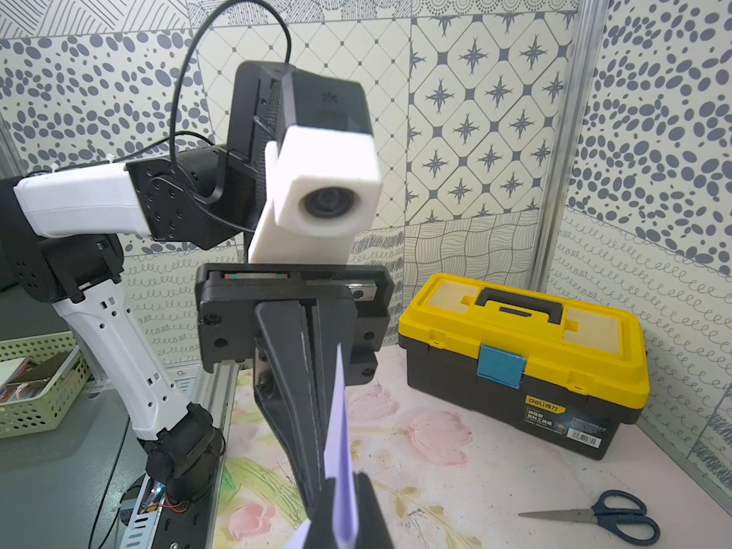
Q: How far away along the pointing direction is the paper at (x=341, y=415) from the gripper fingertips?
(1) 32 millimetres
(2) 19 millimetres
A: 1
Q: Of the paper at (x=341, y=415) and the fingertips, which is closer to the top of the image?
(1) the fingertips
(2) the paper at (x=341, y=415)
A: 2
